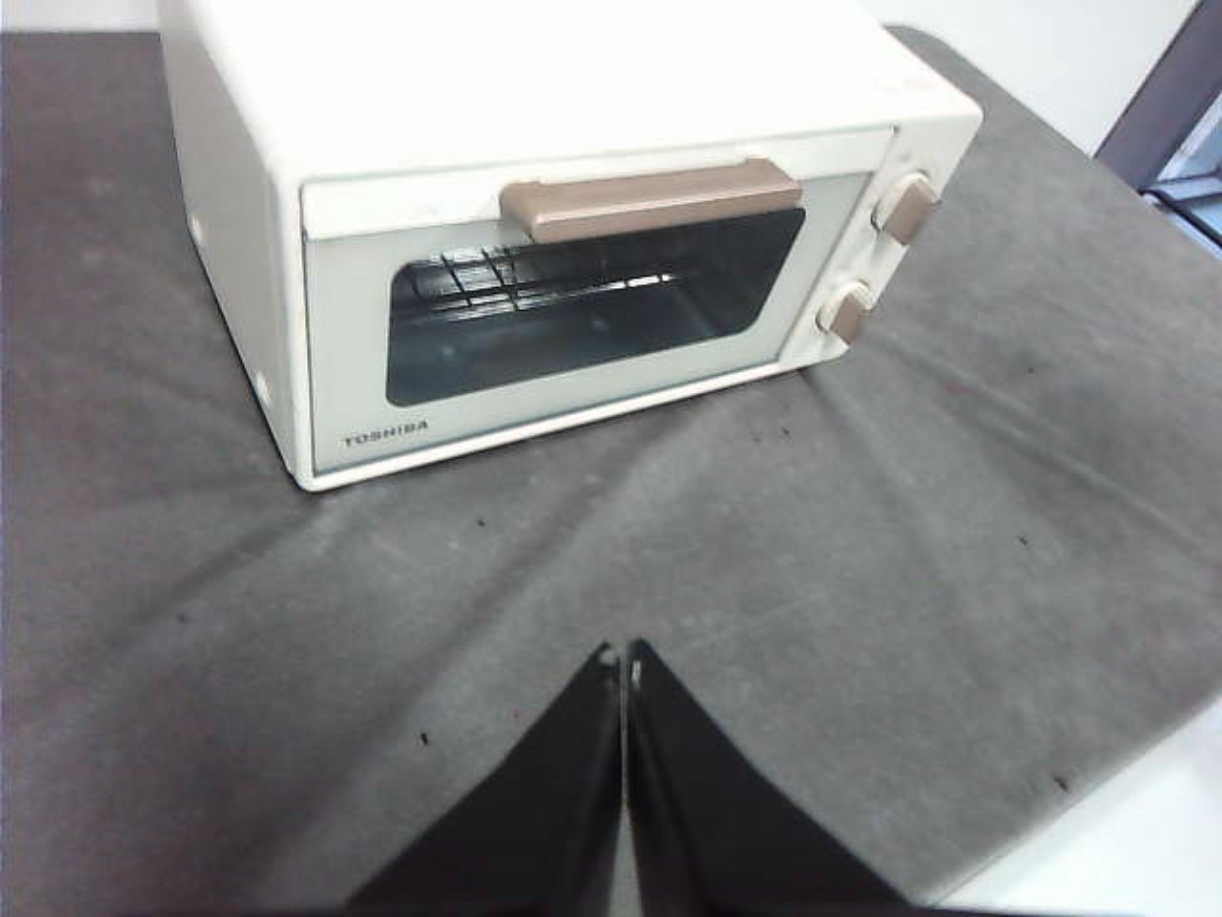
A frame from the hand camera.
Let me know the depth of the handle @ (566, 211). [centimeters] 33.2
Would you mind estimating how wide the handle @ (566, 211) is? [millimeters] 22
